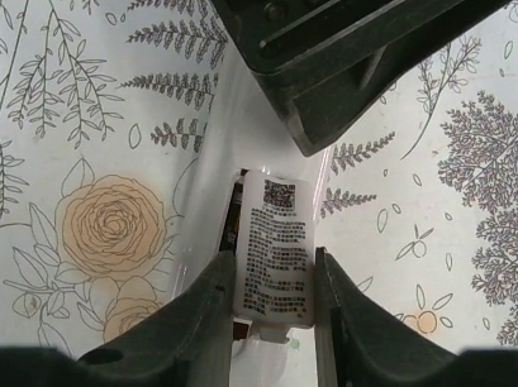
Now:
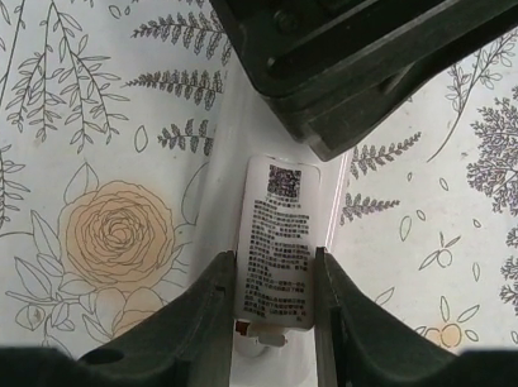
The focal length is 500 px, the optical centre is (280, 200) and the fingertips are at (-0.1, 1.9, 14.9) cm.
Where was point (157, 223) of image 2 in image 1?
[150, 215]
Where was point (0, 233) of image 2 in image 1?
out of view
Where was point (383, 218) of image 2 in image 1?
[361, 211]
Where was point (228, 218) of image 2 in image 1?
[218, 213]
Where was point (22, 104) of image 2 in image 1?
[22, 103]
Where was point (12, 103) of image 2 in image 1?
[13, 101]
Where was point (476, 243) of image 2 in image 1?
[448, 235]
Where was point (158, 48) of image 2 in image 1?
[152, 53]
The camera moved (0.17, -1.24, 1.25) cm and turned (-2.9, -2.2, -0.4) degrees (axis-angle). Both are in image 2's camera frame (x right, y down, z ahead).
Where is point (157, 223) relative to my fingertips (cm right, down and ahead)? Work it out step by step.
Match in image 1: (150, 215)
Lens distortion: small
With the camera's turn undone = (150, 215) rotated by (2.9, 2.2, 0.4) degrees = (170, 189)
Disparity in y = 189 − 223 = -34 px
Pixels from centre = 189 − 200 = -11 px
Depth = (focal length × move down − pixels from centre × move ahead) / disparity = (500 × (-1.24) − (-11) × 1.25) / (-34) = (-620 − (-13.75)) / (-34) = -606.25 / (-34) = 17.8 cm
Right of the camera = (x − centre x) × depth / focal length = (157 − 280) × 17.8 / 500 = -4.4 cm
Down from the camera = (y − centre y) × depth / focal length = (223 − 200) × 17.8 / 500 = 0.8 cm
Offset = (right, down, depth) − fingertips = (-4.4, 0.8, 17.8) − (-0.1, 1.9, 14.9) = (-4.3, -1.1, 2.9) cm
Would the fingertips close on that exact spot? no
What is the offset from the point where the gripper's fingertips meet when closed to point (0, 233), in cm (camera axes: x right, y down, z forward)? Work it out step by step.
Match in image 1: out of view, so can't triangulate
Depth ≈ 17.2 cm
Right of the camera = (x − centre x) × depth / focal length = (0 − 280) × 17.2 / 500 = -9.6 cm
Down from the camera = (y − centre y) × depth / focal length = (233 − 200) × 17.2 / 500 = 1.1 cm
Offset = (right, down, depth) − fingertips = (-9.6, 1.1, 17.2) − (-0.1, 1.9, 14.9) = (-9.5, -0.8, 2.3) cm
Would the fingertips close on that exact spot? no
